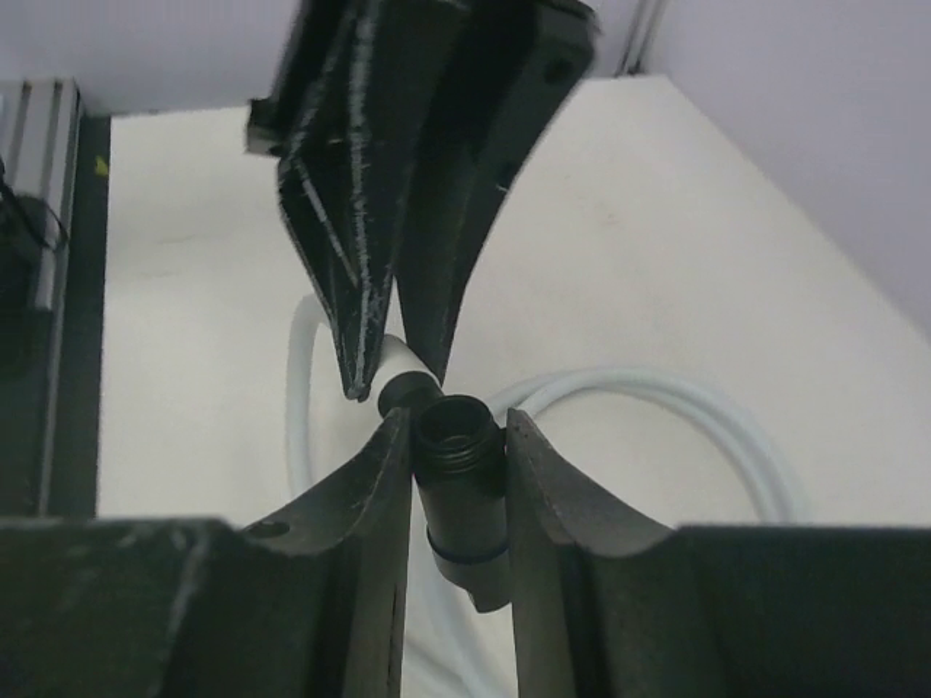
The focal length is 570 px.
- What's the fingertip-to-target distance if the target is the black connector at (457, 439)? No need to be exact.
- The black connector at (457, 439) is 1 centimetre away.
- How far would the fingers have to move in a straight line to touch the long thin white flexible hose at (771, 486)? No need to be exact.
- Distance is 35 centimetres.
